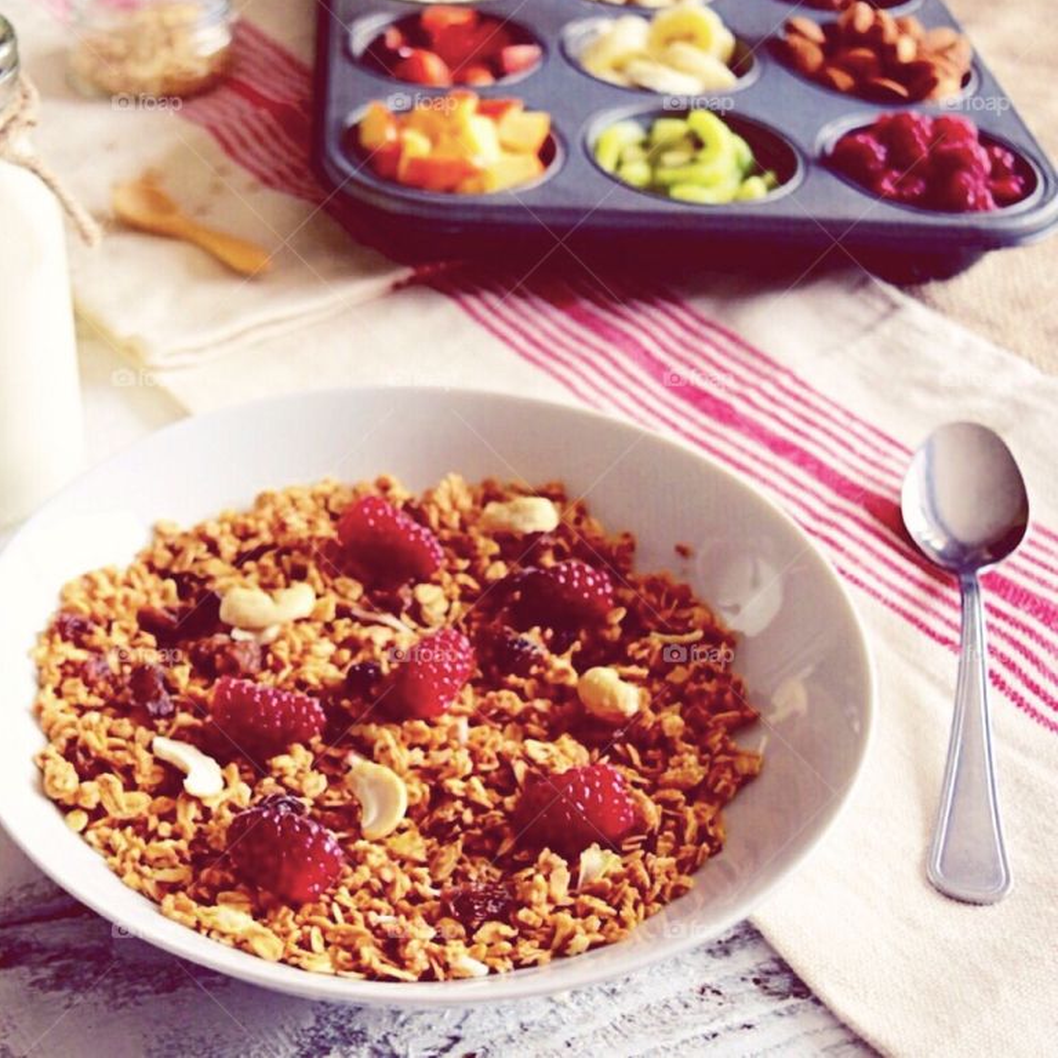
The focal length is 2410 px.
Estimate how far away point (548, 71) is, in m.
0.775
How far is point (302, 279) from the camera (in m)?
0.719
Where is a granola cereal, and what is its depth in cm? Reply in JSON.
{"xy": [393, 762], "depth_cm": 53.2}
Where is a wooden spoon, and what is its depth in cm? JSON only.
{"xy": [178, 226], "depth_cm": 73.7}
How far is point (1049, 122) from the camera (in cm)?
81.6
